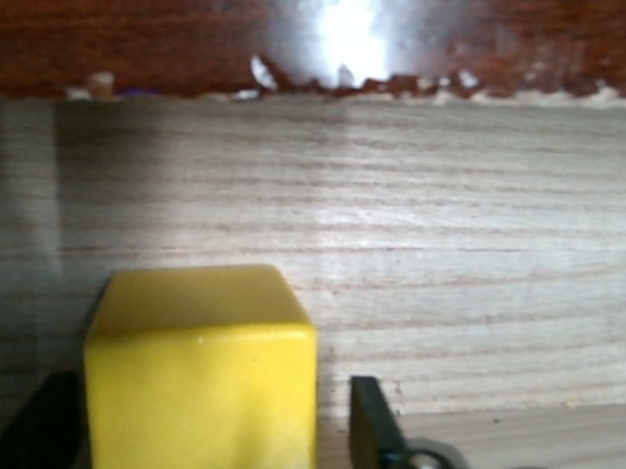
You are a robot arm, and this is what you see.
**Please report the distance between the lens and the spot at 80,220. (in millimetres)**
Roughly 155 mm

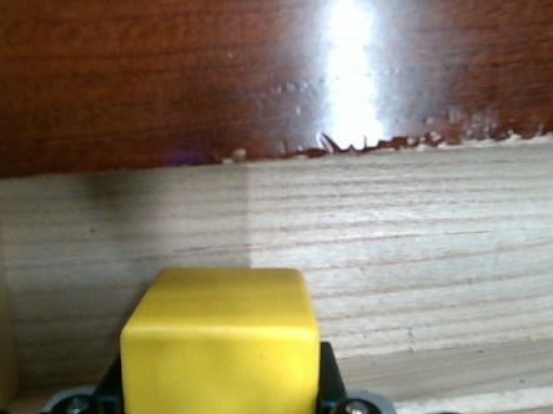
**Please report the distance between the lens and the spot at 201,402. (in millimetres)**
Roughly 127 mm

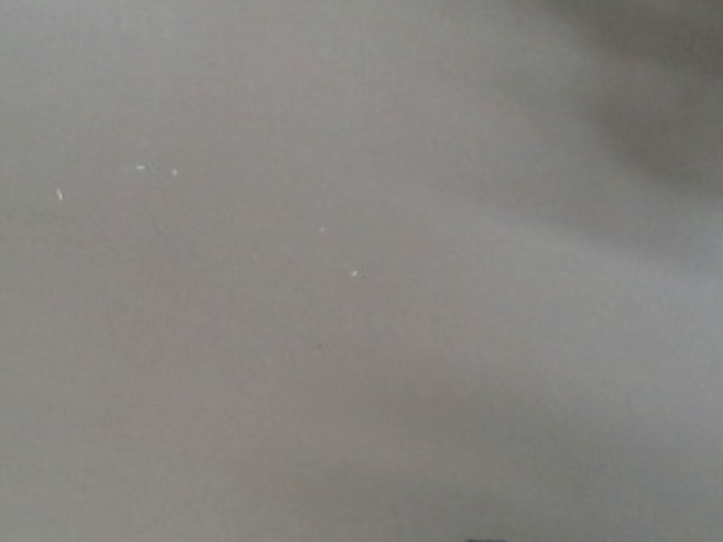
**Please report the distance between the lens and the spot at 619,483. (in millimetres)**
Roughly 644 mm

